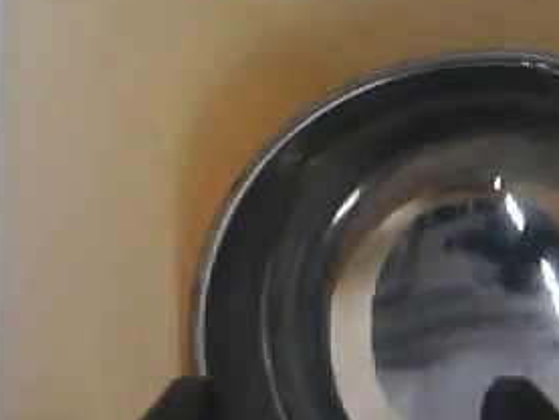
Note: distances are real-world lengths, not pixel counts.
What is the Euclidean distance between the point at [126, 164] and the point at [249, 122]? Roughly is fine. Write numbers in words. seven centimetres
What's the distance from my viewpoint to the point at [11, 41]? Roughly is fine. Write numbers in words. thirteen centimetres
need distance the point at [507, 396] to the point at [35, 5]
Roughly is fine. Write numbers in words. eight centimetres
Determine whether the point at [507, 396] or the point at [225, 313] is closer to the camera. the point at [507, 396]
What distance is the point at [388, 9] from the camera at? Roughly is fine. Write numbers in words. twenty-three centimetres
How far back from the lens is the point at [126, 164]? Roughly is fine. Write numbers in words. seventeen centimetres
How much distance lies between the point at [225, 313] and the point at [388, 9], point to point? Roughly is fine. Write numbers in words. nine centimetres
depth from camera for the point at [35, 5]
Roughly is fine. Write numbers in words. fourteen centimetres
